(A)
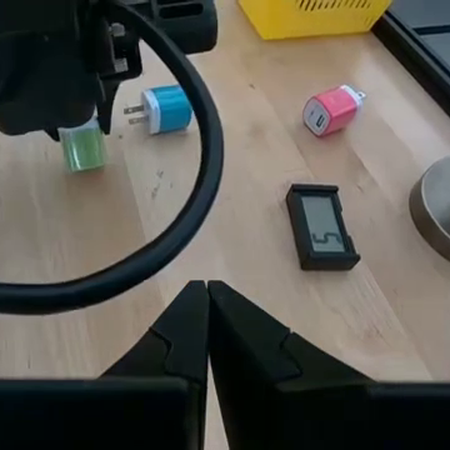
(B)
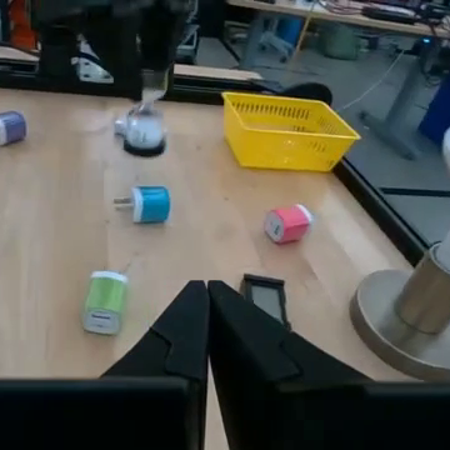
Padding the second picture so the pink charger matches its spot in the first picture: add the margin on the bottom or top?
bottom
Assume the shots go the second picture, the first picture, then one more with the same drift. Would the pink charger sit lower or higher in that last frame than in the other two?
higher
